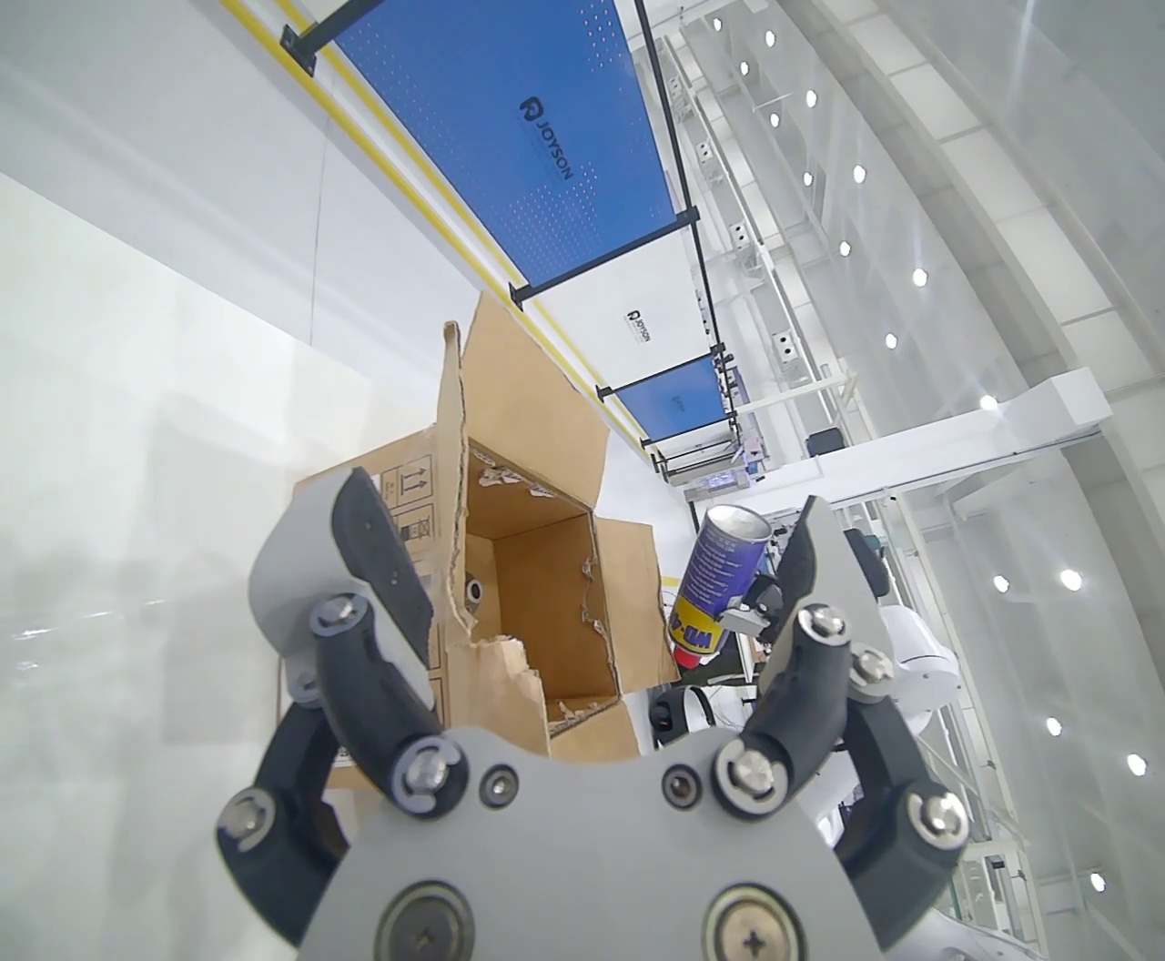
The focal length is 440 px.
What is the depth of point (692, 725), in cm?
261.9
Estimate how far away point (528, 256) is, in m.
2.343
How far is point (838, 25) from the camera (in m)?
6.528
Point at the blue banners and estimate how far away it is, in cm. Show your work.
Location: (510, 119)
Endpoints: (448, 181), (624, 36)
Size in the image = sqrt((624 - 448)^2 + (181 - 36)^2) = 228 px
Physical size ≈ 91.1 cm
Distance from the camera = focal length * physical size / size in the image = 440 * 91.1 / 228 = 175.8 cm
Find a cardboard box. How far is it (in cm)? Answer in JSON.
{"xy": [399, 481], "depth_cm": 32.2}
